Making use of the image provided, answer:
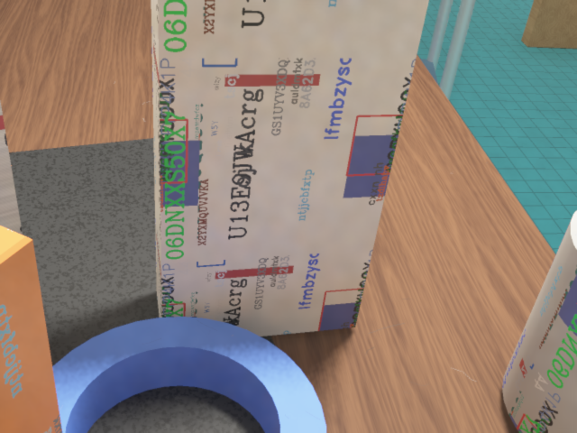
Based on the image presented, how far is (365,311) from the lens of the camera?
34.2cm

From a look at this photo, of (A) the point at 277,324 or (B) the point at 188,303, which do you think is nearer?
(B) the point at 188,303

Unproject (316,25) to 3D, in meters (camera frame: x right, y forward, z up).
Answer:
(0.009, 0.231, 0.064)

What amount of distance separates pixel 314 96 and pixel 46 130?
260mm

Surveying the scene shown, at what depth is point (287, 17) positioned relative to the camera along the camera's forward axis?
0.744ft

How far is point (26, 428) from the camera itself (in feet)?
0.446

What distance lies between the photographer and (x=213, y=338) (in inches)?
11.13

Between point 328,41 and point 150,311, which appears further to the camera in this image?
point 150,311

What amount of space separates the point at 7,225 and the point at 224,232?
9.8cm

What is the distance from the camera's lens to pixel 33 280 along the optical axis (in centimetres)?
12.2

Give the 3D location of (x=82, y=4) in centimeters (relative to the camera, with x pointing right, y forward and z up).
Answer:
(-18.6, 62.2, 19.1)

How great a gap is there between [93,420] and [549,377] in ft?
0.583

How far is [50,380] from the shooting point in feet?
0.453

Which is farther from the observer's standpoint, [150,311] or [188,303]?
[150,311]

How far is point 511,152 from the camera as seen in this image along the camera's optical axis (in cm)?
171.4

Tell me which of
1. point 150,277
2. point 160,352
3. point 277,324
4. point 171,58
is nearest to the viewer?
point 171,58

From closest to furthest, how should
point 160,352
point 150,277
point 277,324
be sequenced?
point 160,352, point 277,324, point 150,277

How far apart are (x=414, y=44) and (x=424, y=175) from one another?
21.3 cm

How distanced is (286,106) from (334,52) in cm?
2.6

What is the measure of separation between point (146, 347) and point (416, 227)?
0.189 meters

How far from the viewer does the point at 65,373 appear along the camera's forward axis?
0.858 feet

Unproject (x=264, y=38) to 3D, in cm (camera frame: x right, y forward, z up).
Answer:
(-0.8, 22.9, 5.9)

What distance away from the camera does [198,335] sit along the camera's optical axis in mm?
283
